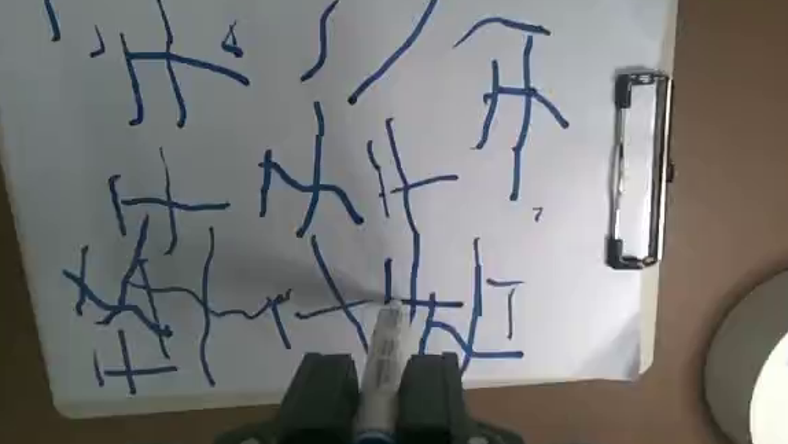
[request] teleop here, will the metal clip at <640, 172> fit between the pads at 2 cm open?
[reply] no
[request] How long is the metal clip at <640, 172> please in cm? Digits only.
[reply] 9.7
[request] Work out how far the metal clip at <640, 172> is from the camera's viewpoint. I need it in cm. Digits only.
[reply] 25.7
